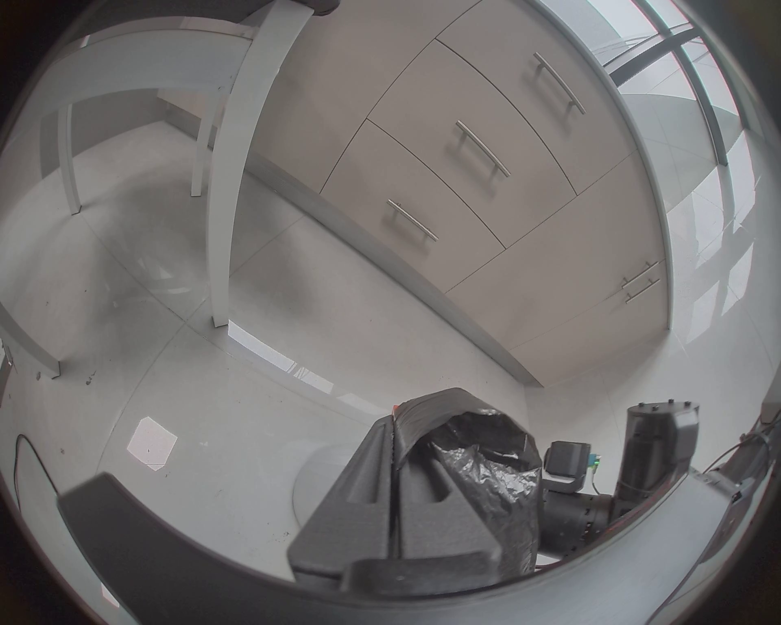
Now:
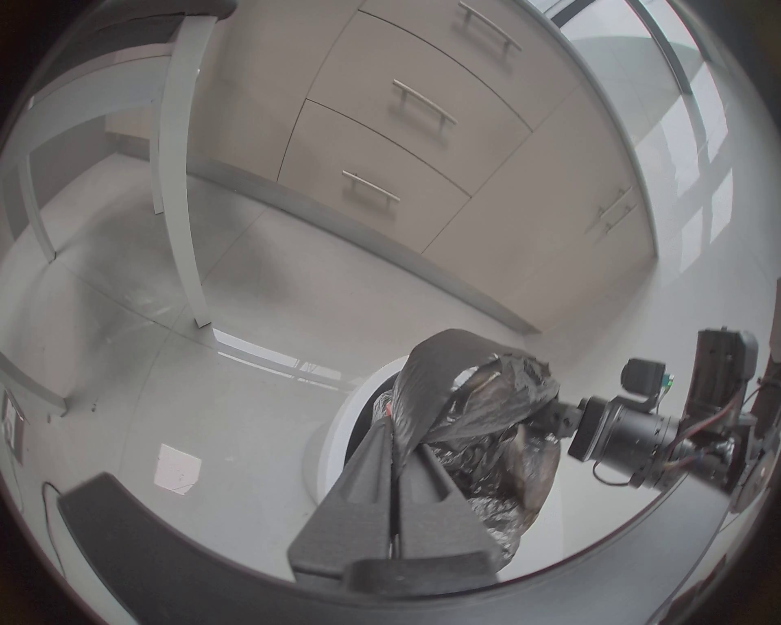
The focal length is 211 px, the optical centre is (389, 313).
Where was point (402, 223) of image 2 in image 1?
[434, 261]
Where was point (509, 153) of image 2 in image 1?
[550, 213]
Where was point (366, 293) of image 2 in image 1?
[384, 322]
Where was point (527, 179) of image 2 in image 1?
[562, 241]
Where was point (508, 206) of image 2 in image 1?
[538, 263]
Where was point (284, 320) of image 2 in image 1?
[301, 336]
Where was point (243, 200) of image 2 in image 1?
[282, 202]
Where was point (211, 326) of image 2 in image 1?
[227, 327]
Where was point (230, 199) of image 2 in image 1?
[269, 198]
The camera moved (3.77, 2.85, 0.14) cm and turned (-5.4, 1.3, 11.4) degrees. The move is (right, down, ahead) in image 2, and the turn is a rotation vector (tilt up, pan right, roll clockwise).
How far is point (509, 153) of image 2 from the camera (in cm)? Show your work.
In image 1: (550, 213)
Lens distortion: too large to triangulate
Estimated depth ≈ 37.3 cm
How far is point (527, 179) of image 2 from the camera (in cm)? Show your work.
In image 1: (562, 241)
Lens distortion: too large to triangulate
Estimated depth ≈ 41.2 cm
